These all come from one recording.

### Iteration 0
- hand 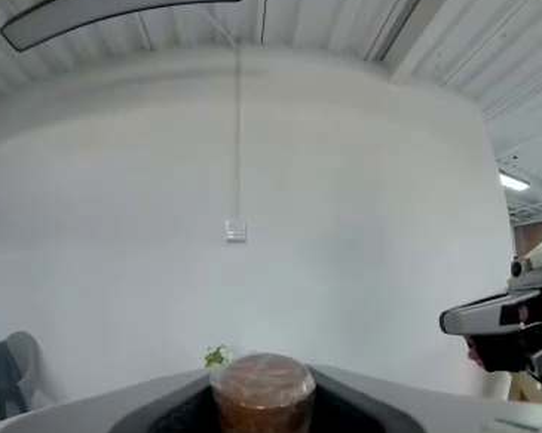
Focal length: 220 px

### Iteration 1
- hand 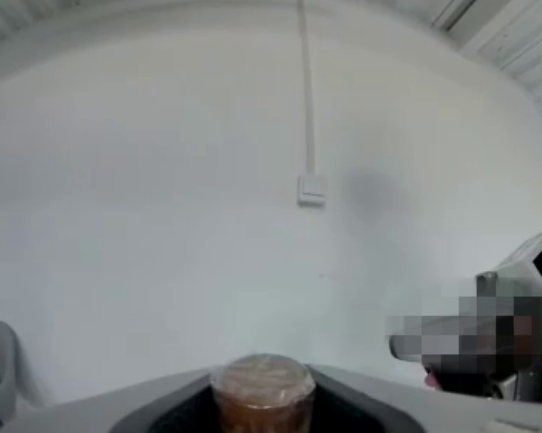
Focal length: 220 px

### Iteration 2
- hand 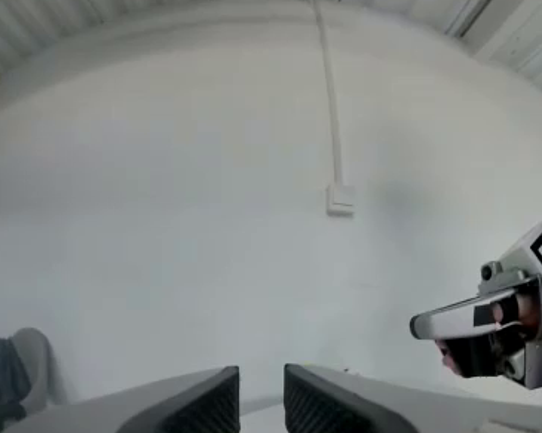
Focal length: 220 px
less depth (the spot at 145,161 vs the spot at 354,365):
spot at 354,365
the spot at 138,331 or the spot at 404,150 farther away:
spot at 404,150
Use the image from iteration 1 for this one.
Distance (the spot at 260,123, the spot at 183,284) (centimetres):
58.4
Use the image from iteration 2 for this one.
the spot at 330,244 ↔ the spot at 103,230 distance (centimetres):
80.6
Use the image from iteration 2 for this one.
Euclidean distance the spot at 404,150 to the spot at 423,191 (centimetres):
17.4
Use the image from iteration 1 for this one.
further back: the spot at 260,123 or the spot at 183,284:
spot at 260,123
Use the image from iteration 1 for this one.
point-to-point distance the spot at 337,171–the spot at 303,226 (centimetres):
22.9
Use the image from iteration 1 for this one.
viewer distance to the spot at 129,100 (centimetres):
74.3
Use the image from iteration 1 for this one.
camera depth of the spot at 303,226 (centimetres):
70.1
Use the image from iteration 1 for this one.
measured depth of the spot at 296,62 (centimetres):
83.8
